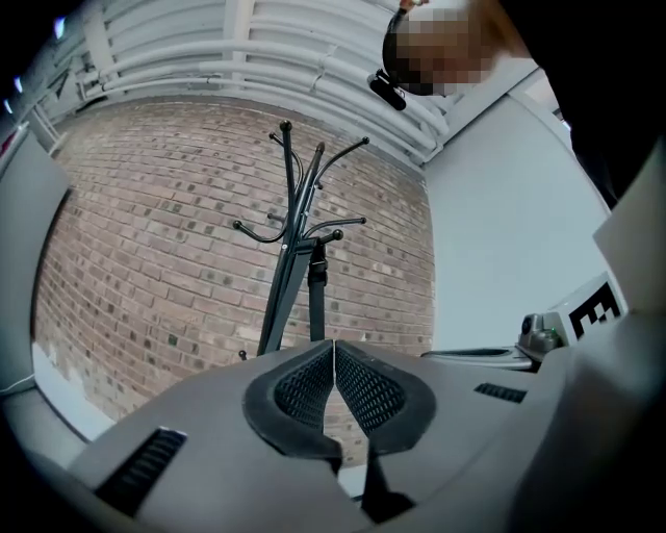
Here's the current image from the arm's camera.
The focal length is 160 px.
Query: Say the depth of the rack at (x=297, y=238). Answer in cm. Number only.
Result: 33.9
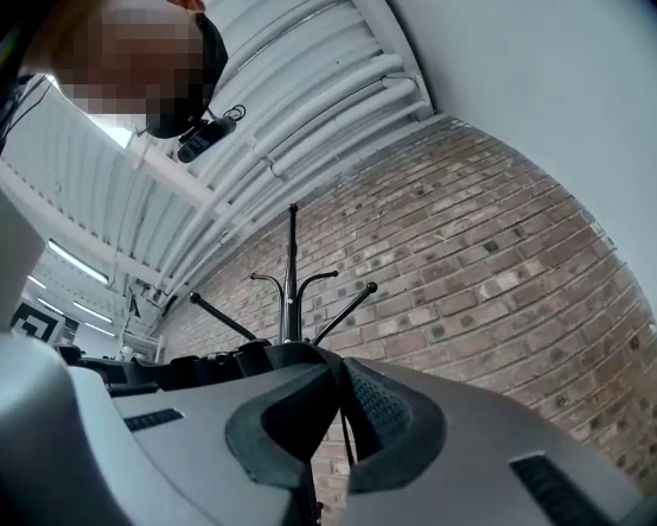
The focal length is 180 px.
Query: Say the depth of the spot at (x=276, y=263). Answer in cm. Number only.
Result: 103.4
